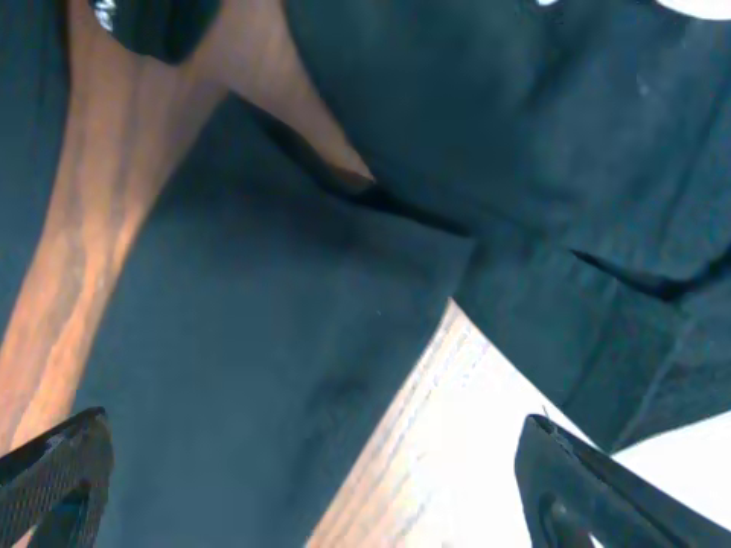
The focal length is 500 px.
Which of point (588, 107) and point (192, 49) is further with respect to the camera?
point (192, 49)

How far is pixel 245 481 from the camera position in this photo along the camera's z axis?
0.683 ft

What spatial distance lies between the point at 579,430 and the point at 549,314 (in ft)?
0.145

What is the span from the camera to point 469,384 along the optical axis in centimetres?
18.8

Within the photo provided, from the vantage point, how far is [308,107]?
0.605ft

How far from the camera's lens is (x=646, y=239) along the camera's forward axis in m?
0.168

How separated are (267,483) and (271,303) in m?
0.078

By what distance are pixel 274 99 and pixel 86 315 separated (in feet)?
0.424

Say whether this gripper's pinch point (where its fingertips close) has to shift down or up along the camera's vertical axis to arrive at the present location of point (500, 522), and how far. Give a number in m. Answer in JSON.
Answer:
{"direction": "down", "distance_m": 0.060}

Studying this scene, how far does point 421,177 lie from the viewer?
177 millimetres

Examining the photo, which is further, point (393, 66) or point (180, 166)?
point (180, 166)

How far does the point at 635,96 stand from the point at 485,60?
0.047 meters

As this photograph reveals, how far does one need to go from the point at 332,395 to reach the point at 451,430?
4.7 cm

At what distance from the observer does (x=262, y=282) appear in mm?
194

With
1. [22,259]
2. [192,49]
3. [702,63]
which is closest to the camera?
[702,63]

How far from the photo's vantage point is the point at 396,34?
166mm

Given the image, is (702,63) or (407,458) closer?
(702,63)

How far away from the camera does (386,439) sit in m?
0.196

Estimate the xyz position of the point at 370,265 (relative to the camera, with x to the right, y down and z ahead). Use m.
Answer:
(0.001, -0.003, 0.182)

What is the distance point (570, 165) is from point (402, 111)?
0.189 ft

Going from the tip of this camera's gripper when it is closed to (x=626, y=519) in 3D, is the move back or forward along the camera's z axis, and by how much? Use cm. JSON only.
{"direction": "back", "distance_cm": 2.3}

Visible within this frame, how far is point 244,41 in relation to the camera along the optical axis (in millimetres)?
185

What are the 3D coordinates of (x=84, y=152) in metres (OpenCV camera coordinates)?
(-0.122, -0.053, 0.203)

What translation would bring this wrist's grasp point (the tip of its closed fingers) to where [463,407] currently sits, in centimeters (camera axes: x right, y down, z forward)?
(4.6, 1.5, 9.5)

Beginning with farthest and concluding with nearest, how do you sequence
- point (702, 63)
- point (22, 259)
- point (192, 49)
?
point (22, 259) > point (192, 49) > point (702, 63)

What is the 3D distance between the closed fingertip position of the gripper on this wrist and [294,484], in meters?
0.124

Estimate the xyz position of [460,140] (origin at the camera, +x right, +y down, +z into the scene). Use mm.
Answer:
(32, -45, 171)
